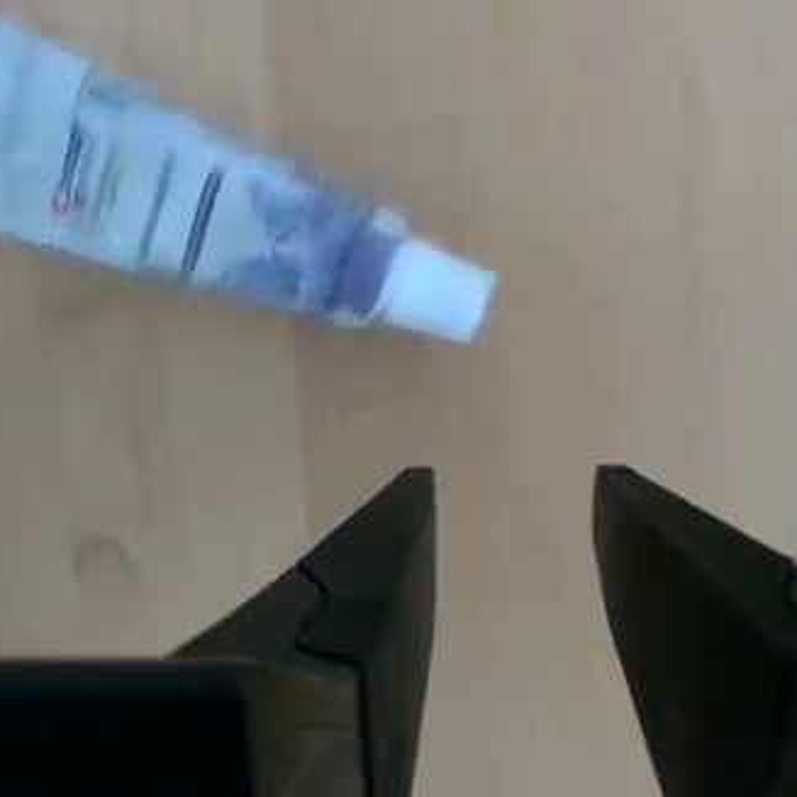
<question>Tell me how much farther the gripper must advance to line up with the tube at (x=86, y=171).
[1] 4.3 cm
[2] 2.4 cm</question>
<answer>[1] 4.3 cm</answer>
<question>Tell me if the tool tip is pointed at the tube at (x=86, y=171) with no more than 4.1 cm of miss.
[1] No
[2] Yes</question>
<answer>[1] No</answer>
